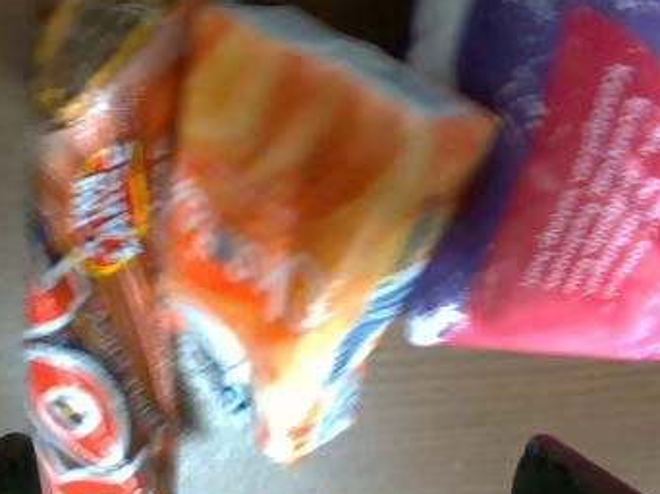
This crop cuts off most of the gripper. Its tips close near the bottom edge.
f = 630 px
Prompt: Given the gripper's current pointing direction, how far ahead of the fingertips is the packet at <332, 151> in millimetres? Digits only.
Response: 20

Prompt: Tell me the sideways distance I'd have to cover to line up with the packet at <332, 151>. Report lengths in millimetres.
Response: right: 10

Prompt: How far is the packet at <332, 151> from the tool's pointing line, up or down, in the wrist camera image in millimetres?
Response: up: 44

